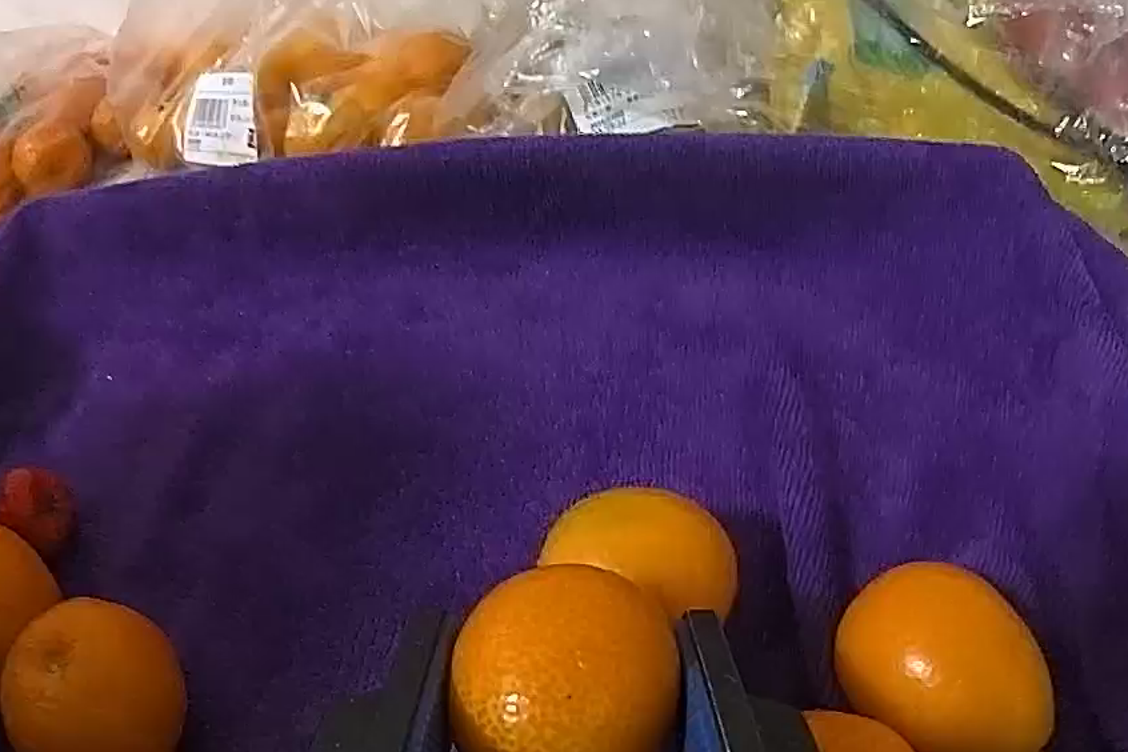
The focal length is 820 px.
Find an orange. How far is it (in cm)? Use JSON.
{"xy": [566, 670], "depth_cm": 9.7}
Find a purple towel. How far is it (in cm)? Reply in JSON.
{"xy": [322, 399], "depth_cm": 20.8}
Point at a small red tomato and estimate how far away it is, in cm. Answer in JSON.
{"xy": [32, 502], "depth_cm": 17.5}
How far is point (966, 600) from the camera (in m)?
0.120
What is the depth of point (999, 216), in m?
0.179
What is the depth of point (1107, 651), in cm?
11.6
